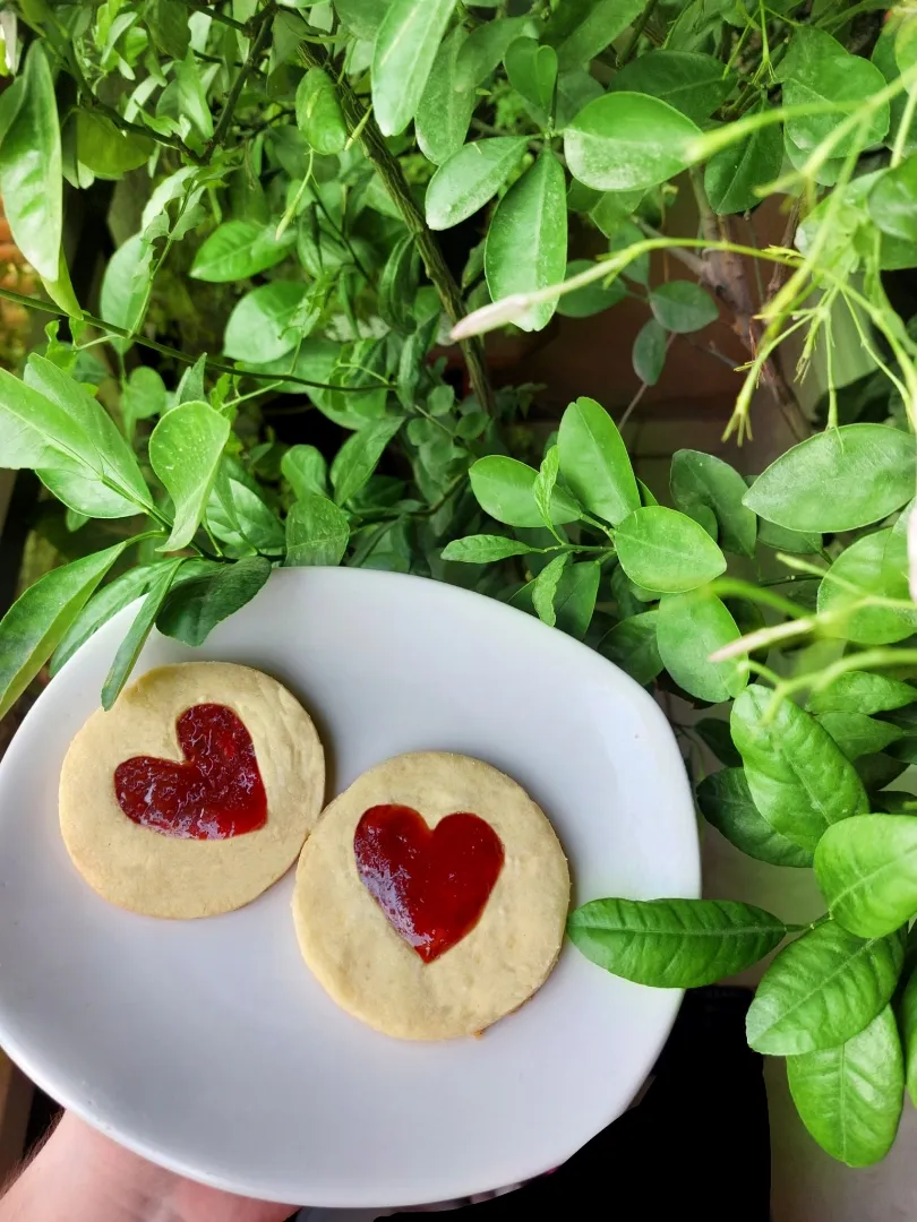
the round cookie seen at (386, 952) width estimate ... 2.8 inches
the red jam seen at (428, 872) width across ... 1.4 inches
the plant twig seen at (410, 218) depth (from camera) ... 12.8 inches
